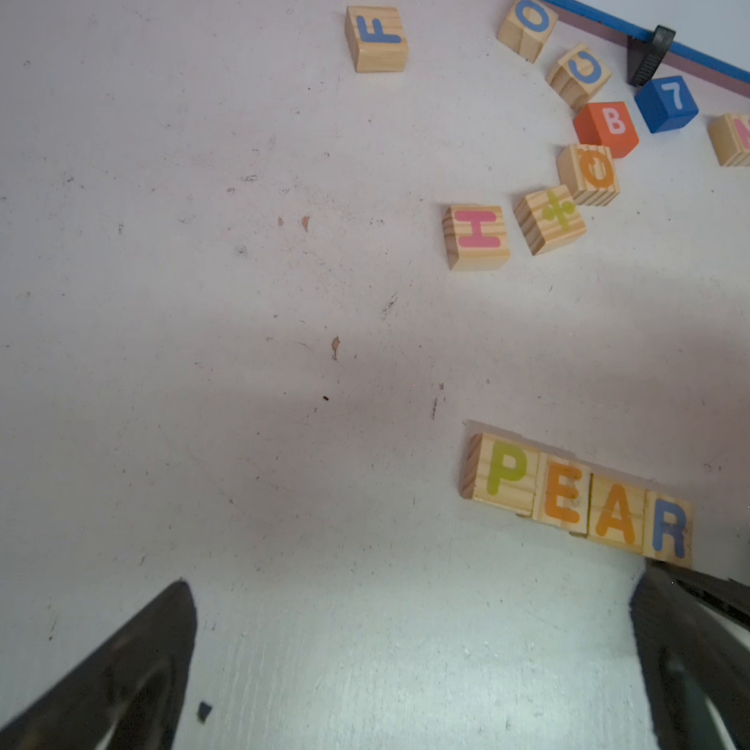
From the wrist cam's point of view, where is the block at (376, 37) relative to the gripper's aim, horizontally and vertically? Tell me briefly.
Correction is 1.1cm left and 13.6cm up.

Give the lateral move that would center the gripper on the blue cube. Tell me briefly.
From here, 18.0cm right.

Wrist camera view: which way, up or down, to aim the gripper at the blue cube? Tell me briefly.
Move up in the image.

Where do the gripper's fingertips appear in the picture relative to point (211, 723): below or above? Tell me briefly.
In the picture, the gripper's fingertips are above point (211, 723).

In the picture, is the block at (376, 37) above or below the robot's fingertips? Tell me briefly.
The block at (376, 37) appears above the robot's fingertips in the picture.

